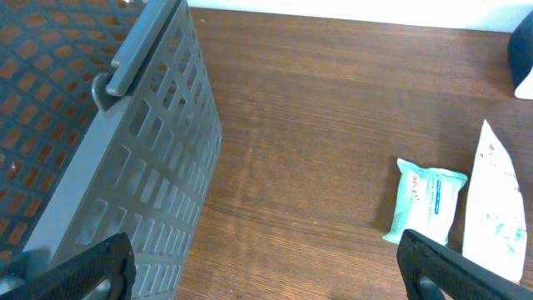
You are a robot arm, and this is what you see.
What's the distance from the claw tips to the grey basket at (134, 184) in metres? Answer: 0.142 m.
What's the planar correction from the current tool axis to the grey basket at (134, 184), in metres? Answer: Left by 0.097 m, down by 0.037 m.
